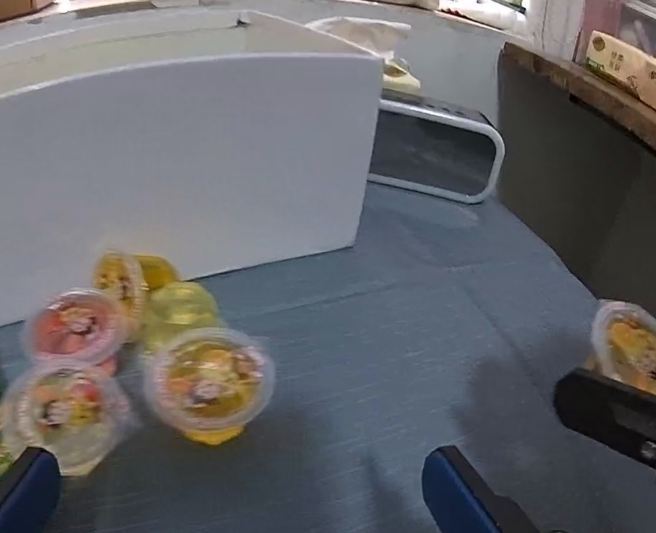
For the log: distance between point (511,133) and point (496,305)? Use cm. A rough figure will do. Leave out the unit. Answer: 61
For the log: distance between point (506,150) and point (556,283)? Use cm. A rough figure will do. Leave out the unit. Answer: 56
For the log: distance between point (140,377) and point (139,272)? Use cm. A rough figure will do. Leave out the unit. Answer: 5
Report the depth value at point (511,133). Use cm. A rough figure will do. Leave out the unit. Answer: 74
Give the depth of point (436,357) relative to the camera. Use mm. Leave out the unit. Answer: 216
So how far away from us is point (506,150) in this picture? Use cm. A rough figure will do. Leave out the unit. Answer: 76
